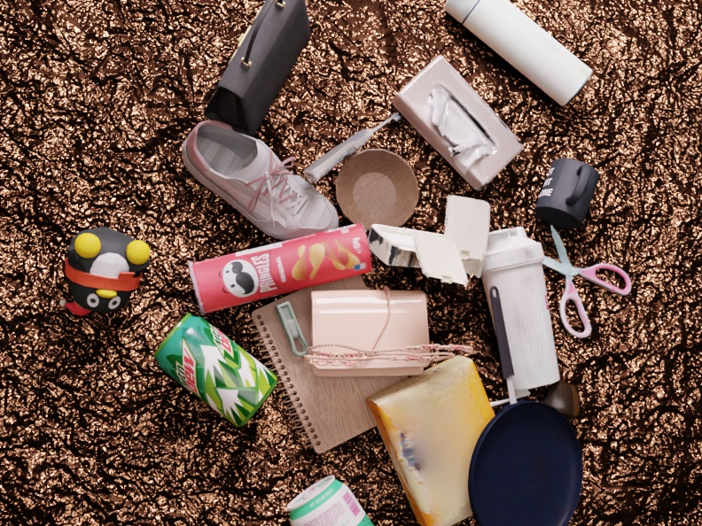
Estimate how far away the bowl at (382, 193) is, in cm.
113.2
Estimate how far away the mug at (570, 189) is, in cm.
114.9
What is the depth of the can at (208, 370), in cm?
104.4
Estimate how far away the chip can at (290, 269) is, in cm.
107.0
